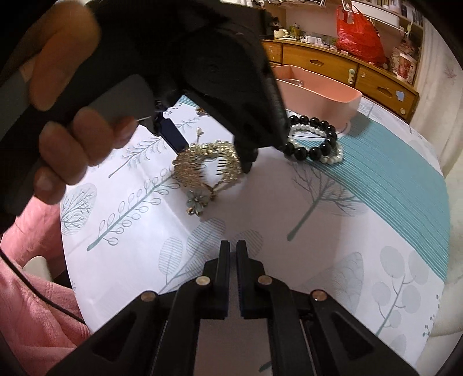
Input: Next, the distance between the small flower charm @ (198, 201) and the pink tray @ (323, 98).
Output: About 0.209m apart.
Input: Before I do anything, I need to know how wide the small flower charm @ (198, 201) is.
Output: That'd be about 0.019m.
